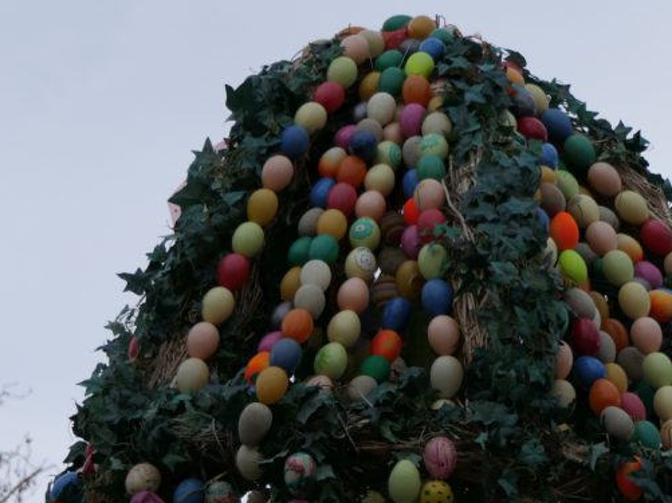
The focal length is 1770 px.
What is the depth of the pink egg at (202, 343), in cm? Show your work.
Edges: (202, 321), (202, 360)
Real size ≈ 16.9 cm
Size in the image = 360 − 321 = 39 px
Distance = focal length × real size ÷ size in the image = 1770 × 16.9 ÷ 39 = 767.0 cm
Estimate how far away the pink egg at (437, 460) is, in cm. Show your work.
Edges: (439, 435), (439, 480)
Real size ≈ 16.6 cm
Size in the image = 480 − 435 = 45 px
Distance = focal length × real size ÷ size in the image = 1770 × 16.6 ÷ 45 = 652.9 cm
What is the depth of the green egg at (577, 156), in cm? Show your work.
Edges: (578, 133), (578, 174)
Real size ≈ 19.7 cm
Size in the image = 174 − 133 = 41 px
Distance = focal length × real size ÷ size in the image = 1770 × 19.7 ÷ 41 = 850.5 cm
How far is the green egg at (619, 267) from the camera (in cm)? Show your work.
Edges: (617, 249), (617, 286)
Real size ≈ 16.7 cm
Size in the image = 286 − 249 = 37 px
Distance = focal length × real size ÷ size in the image = 1770 × 16.7 ÷ 37 = 798.9 cm
